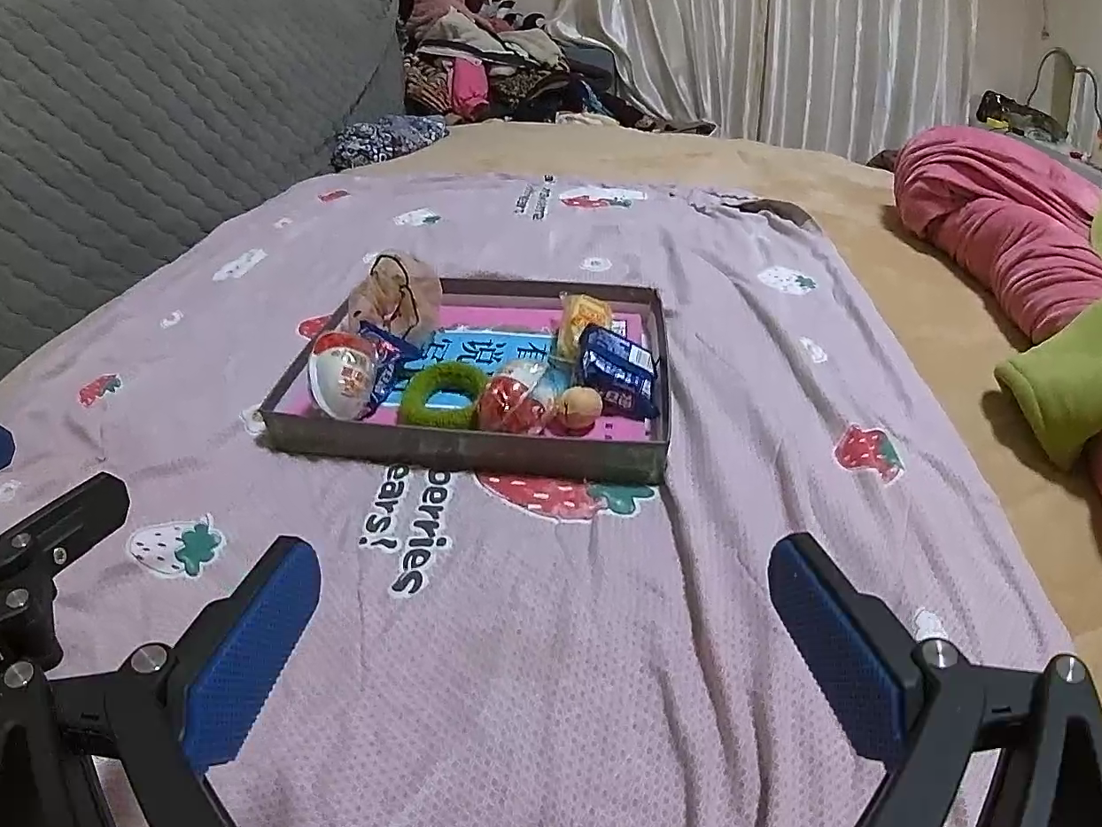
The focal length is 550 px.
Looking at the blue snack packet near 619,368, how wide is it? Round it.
6 cm
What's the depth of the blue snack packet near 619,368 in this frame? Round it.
41 cm
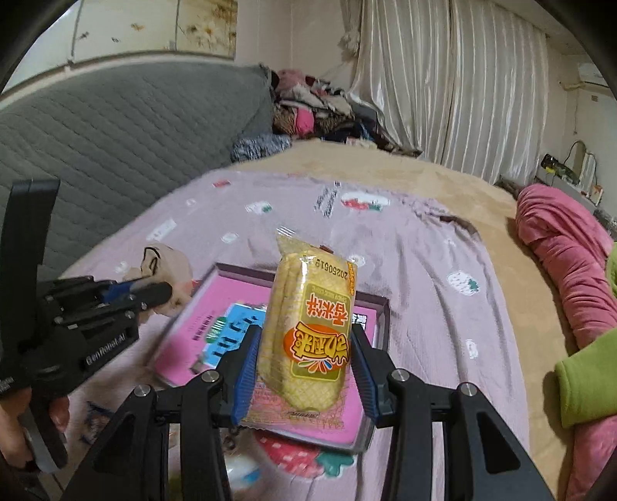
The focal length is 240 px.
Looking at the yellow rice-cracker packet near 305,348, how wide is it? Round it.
4 cm
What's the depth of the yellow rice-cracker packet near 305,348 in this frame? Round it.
10 cm
